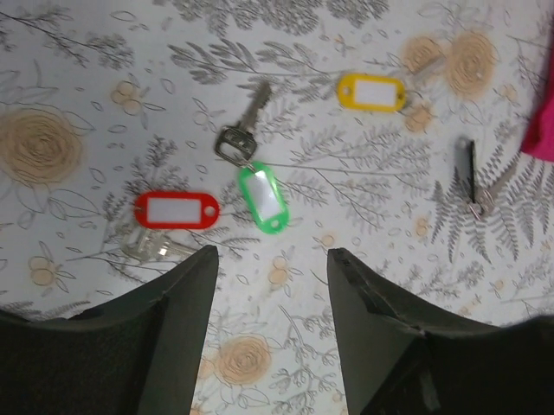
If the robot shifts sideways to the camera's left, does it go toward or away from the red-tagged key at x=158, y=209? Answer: toward
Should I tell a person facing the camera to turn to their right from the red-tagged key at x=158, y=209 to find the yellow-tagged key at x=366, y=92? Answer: no
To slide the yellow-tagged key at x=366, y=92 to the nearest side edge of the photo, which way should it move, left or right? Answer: right
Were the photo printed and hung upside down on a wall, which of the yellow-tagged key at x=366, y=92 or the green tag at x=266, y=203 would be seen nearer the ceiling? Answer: the green tag
